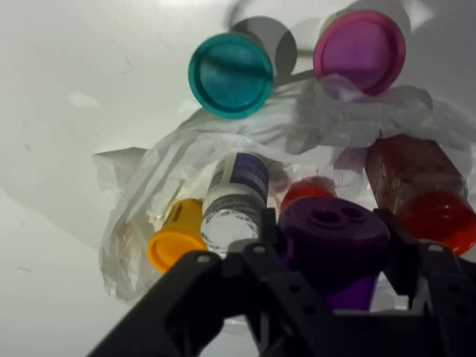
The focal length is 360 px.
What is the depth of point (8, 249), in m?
0.392
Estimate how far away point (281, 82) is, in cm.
27.2
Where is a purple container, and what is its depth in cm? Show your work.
Position in the image: (333, 233)
Edge pixels: (280, 232), (381, 270)
Size in the image = √((381 - 280)² + (270 - 232)²) = 108 px
Actual size ≈ 4.1 cm
Depth = focal length · actual size / size in the image = 360 · 4.1 / 108 = 13.7 cm
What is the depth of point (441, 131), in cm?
25.7
